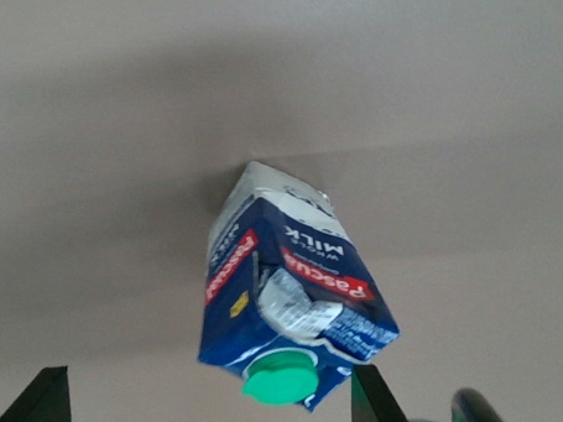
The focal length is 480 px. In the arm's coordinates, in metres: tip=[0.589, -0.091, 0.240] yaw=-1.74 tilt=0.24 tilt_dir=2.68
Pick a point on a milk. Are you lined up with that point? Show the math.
Milk: pixel (286, 286)
Spot straight below the gripper: (235, 233)
Gap right in the image ≈ 0.027 m
Gap up in the image ≈ 0.008 m, ignoring height (the point only appears below the landing spot because of the viewpoint)
Image right, in the arm's axes = (cos(yaw), sin(yaw)) = (cos(-1.74), sin(-1.74)) = (-0.168, -0.986)
Image up, in the arm's axes = (-sin(yaw), cos(yaw)) = (0.986, -0.168)
Move = gap right · image right + gap up · image up = 0.027 · (-0.168, -0.986) + 0.008 · (0.986, -0.168) = (0.003, -0.028) m
Target = tip + move = (0.589, -0.091) + (0.003, -0.028) = (0.592, -0.119) m
Distance to move = √(0.003² + (-0.028)²) = 0.028 m
Lined up (within 0.02 m)? 0.028 ≥ 0.02, so no
